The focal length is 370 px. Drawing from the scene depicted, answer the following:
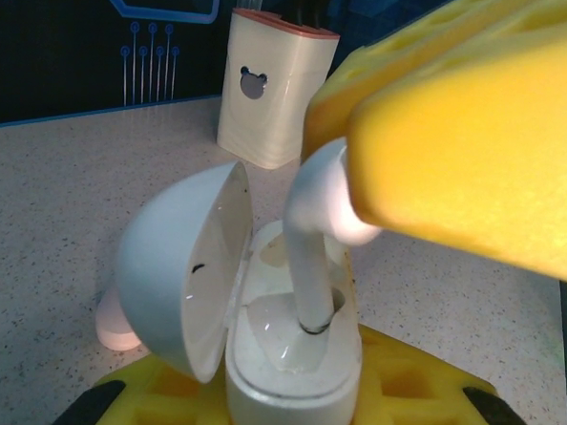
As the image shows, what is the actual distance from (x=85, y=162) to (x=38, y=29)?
0.700 feet

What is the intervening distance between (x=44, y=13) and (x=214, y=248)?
0.614m

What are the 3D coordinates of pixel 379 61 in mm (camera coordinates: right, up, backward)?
(16, 26, -63)

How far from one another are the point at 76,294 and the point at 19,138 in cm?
29.8

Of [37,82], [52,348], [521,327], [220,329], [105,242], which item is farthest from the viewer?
[37,82]

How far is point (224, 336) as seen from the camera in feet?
0.202

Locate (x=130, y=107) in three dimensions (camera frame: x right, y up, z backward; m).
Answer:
(-0.281, 0.193, -0.680)

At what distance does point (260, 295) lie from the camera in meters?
0.065

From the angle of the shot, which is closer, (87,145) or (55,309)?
(55,309)

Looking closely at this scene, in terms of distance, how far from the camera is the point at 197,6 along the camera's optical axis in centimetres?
70.2

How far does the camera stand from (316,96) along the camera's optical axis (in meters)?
0.058

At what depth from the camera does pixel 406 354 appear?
0.069 metres

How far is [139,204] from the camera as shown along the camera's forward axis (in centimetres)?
42.5

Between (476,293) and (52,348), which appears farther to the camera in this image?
(476,293)

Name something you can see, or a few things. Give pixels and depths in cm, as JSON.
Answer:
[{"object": "case", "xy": [287, 371], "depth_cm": 5.1}, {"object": "earbud", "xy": [311, 257], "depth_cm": 5.5}]

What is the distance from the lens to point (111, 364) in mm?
263

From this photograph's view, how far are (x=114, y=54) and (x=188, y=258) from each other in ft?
2.240

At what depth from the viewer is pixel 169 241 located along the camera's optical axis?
0.052 m
